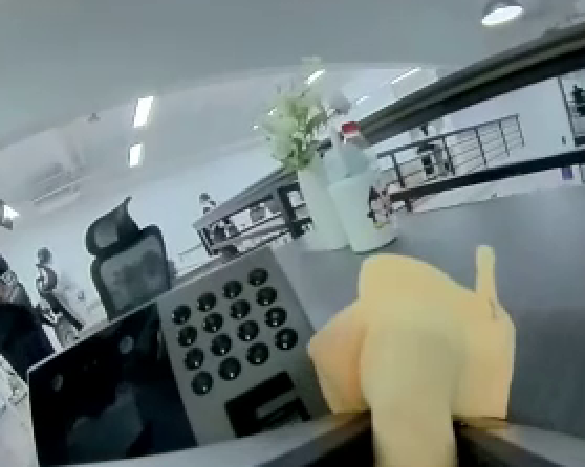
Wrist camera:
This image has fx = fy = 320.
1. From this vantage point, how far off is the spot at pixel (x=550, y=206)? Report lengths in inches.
Around 14.2 in
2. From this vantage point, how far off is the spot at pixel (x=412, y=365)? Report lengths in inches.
Around 3.6 in
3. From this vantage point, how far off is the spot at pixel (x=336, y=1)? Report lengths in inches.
Around 123.6 in
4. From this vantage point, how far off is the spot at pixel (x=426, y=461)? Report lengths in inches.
Around 3.0 in
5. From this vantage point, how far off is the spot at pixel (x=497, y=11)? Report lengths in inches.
Around 104.5 in
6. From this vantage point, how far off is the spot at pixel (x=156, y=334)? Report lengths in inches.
Around 6.3 in
